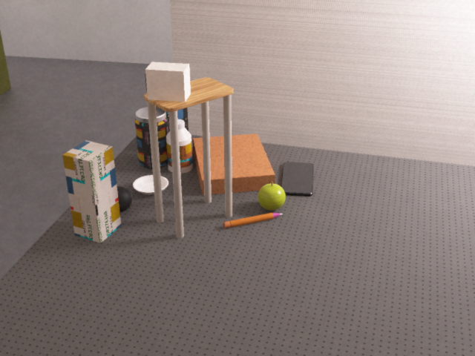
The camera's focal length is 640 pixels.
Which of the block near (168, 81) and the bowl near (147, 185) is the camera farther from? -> bowl
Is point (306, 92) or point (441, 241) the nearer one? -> point (441, 241)
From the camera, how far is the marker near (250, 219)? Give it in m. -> 1.34
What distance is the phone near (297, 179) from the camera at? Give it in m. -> 1.50
